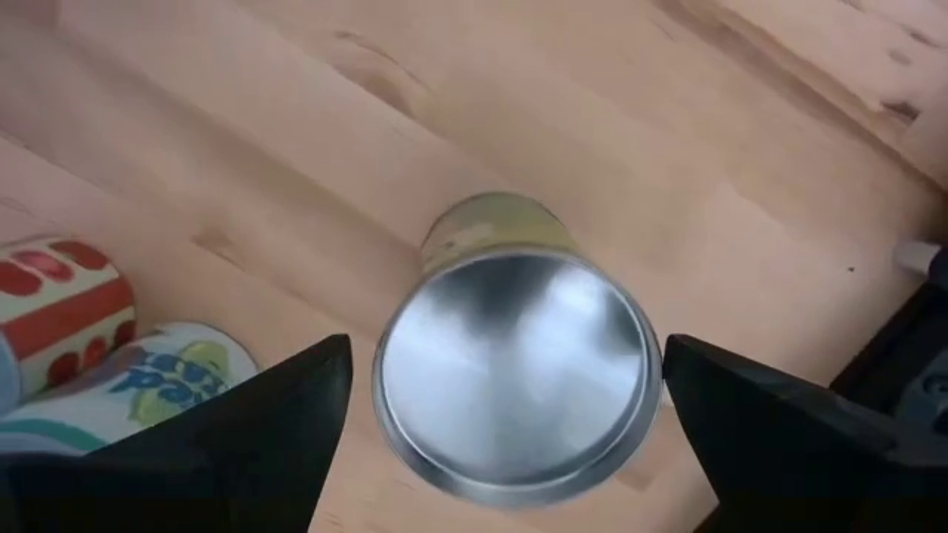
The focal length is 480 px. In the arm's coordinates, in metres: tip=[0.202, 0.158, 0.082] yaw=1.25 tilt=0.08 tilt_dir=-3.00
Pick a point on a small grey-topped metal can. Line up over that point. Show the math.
Small grey-topped metal can: at (462, 400)
Where the gripper would land: (503, 248)
Error right in the picture ~ -0.012 m
Error up in the picture ~ -0.015 m
Picture right, in the arm's axes = (cos(yaw), sin(yaw)) = (cos(1.25), sin(1.25)) = (0.315, 0.949)
Picture up, in the arm's axes = (-sin(yaw), cos(yaw)) = (-0.949, 0.315)
Move = error right * picture right + error up * picture up = -0.012 * (0.315, 0.949) + (-0.015) * (-0.949, 0.315) = (0.010, -0.016) m
Goal = tip + move = (0.202, 0.158) + (0.010, -0.016) = (0.212, 0.142) m
Distance to move = sqrt(0.010**2 + (-0.016)**2) = 0.019 m
Lined up before moving (within 0.02 m)? 0.019 < 0.02, so yes
